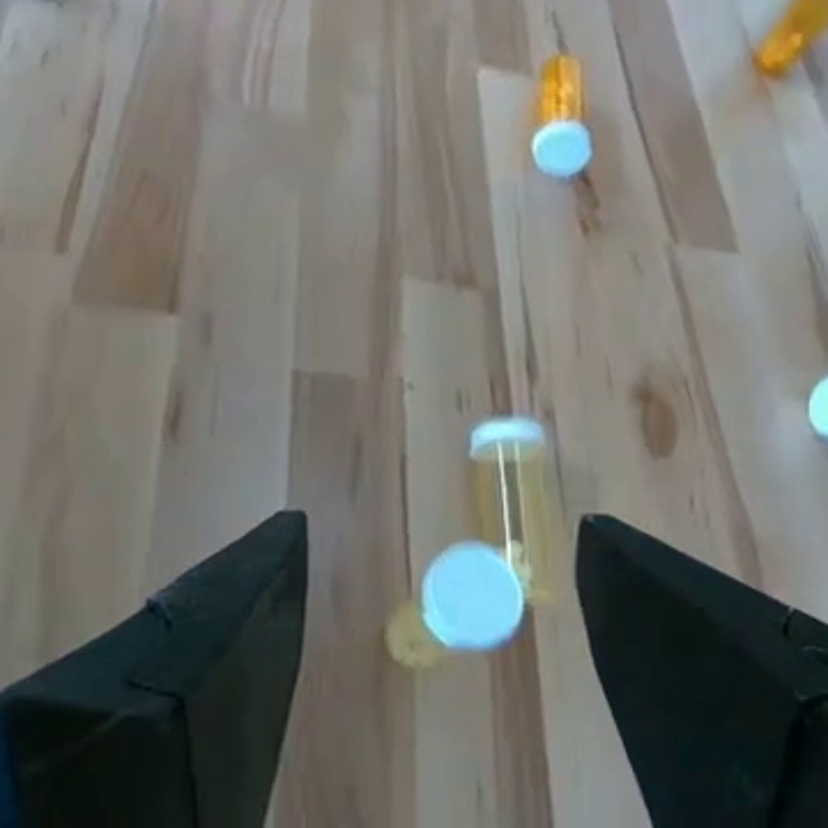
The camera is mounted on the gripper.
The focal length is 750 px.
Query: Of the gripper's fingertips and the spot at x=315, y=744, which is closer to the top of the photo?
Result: the gripper's fingertips
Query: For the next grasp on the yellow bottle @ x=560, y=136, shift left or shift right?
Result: right
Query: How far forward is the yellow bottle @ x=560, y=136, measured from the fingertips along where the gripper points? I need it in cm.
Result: about 27.4 cm
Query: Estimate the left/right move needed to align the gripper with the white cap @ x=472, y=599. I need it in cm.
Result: 1.1 cm right
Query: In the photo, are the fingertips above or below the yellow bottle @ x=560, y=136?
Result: below
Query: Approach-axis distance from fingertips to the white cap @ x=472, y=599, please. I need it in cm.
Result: about 6.9 cm
